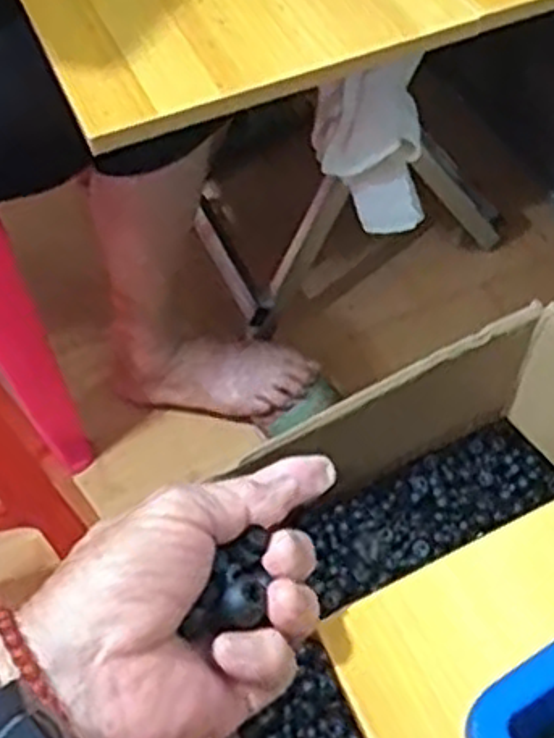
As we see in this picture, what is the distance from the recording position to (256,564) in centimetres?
38.9

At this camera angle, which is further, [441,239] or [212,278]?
[441,239]

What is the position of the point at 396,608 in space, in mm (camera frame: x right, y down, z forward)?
(51, 99, 413)

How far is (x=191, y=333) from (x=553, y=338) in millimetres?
385

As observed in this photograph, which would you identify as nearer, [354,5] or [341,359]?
[354,5]

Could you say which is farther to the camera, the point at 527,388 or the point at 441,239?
the point at 441,239

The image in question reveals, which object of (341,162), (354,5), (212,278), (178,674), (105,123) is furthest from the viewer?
(212,278)

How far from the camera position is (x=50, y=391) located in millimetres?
1102

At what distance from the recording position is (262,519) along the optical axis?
15.36 inches

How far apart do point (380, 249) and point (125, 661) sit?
36.15 inches

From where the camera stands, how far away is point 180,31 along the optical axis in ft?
2.23

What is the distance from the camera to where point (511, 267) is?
1.19 m

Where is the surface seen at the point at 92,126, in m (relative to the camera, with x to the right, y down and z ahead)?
(-0.121, -0.160, 0.624)

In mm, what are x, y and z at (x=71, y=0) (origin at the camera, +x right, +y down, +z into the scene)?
(-160, -286, 726)

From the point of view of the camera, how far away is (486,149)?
119.3cm

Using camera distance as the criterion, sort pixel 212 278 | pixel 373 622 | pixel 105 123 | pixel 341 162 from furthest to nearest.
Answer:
pixel 212 278 → pixel 341 162 → pixel 105 123 → pixel 373 622

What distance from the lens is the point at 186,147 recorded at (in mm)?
845

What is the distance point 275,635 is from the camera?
0.37 metres

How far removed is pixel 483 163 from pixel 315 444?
55.7cm

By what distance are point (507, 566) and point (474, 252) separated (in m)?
0.83

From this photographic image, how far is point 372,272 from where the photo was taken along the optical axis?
1.19 m

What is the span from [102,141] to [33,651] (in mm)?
385

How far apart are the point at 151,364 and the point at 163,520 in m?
0.72
